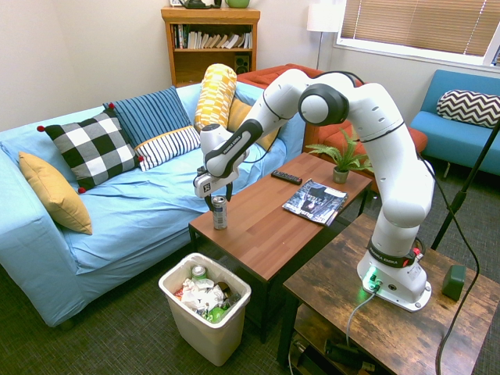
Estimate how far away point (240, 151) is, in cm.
93.7
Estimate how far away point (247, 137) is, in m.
0.908
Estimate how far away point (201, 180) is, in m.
1.126
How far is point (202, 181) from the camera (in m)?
1.129
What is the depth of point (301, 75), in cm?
81.3
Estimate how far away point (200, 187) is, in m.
1.133
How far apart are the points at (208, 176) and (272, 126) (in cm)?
35.3
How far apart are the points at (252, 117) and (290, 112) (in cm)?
10.7
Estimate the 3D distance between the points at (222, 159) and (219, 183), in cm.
23.9
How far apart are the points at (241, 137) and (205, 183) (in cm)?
30.3
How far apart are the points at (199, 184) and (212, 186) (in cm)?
6.1
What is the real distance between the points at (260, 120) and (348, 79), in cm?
25.2
